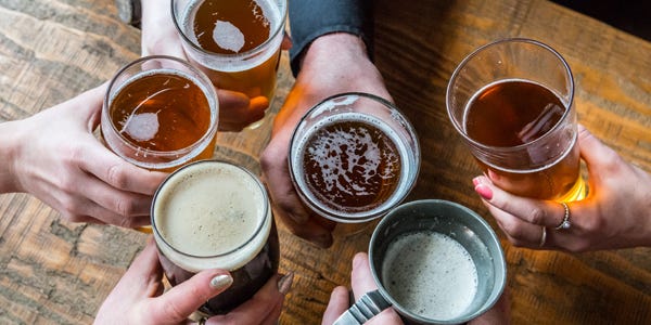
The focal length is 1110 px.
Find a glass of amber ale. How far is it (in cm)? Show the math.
Position in the image: (520, 118)
Edges: (485, 47), (559, 200)
Apparent size = √((559 − 485)² + (200 − 47)²) = 170 px
True size ≈ 12.2 cm
Distance = focal length × true size / apparent size = 1110 × 12.2 / 170 = 79.7 cm
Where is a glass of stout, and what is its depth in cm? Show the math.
Position in the image: (216, 229)
Edges: (183, 166), (250, 298)
Apparent size = √((250 − 183)² + (298 − 166)²) = 148 px
True size ≈ 10.0 cm
Distance = focal length × true size / apparent size = 1110 × 10.0 / 148 = 75.0 cm
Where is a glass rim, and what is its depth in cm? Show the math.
Position in the image: (520, 145)
Edges: (447, 112), (573, 77)
Apparent size = √((573 − 447)² + (112 − 77)²) = 131 px
True size ≈ 8.7 cm
Distance = focal length × true size / apparent size = 1110 × 8.7 / 131 = 73.7 cm
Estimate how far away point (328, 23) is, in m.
0.912
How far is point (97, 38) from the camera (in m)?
0.946
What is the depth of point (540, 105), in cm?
80.2
